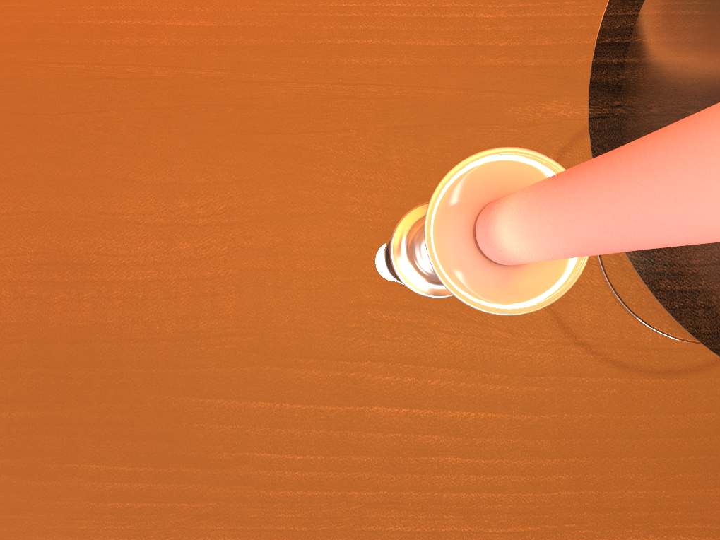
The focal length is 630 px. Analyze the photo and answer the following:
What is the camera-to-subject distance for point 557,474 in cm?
28

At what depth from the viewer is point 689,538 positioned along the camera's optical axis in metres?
0.28

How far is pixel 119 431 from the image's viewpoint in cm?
28

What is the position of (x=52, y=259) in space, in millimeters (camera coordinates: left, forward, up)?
(138, 282, 5)

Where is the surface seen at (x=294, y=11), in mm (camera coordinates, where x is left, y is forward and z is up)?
(30, 282, 116)

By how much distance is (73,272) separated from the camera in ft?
0.92

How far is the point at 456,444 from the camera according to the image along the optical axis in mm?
282

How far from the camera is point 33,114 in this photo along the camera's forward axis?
28cm

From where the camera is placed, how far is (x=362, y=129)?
0.28 m

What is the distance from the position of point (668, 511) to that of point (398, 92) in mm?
224

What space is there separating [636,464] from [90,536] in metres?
0.25

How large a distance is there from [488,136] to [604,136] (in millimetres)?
52

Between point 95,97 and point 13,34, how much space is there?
0.15 feet

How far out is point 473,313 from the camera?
0.28 m

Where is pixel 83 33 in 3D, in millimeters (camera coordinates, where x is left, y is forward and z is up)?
(125, 282, 106)

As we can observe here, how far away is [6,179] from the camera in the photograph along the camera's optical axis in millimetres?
282

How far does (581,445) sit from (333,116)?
0.19m

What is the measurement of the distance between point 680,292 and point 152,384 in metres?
0.24
